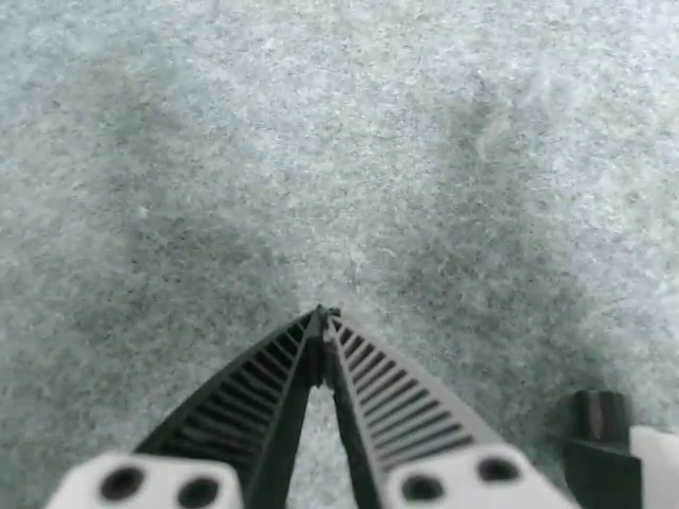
Q: Given pixel (136, 222) and pixel (47, 19), return the one farther from the camera.
A: pixel (47, 19)
Q: Estimate depth: pixel (591, 91).
A: 23.7 cm
Q: Could you estimate how far the grey felt table cover at (340, 127) is from the camera?
A: 21.8 cm
